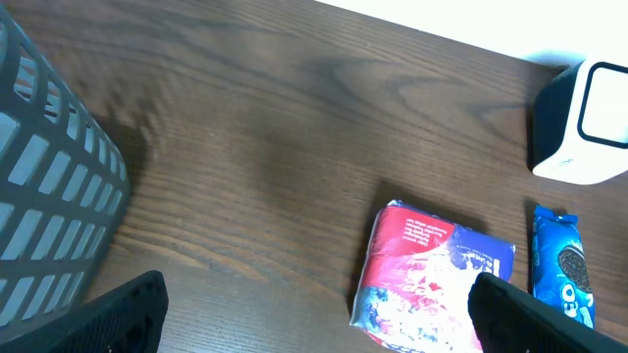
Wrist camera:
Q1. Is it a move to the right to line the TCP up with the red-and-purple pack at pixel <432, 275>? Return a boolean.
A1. true

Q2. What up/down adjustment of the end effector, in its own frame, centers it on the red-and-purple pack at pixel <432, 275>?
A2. 4.9 in down

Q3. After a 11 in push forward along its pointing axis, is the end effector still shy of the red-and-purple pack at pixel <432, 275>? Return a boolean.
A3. false

